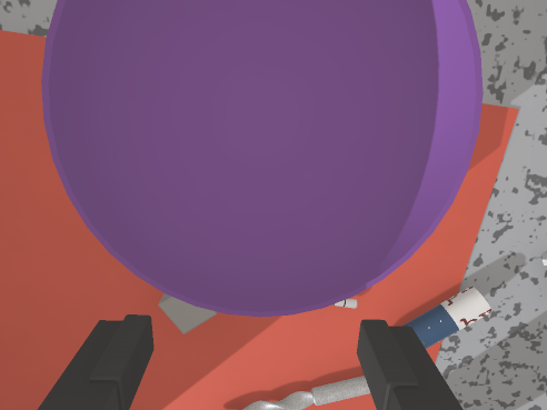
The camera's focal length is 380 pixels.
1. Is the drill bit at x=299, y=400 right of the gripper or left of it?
right
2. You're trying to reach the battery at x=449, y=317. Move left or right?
right
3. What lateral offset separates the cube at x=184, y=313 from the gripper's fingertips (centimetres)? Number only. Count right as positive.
-4.9
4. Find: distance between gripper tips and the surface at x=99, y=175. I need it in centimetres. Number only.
13.0
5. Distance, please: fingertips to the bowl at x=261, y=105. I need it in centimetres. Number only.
15.5
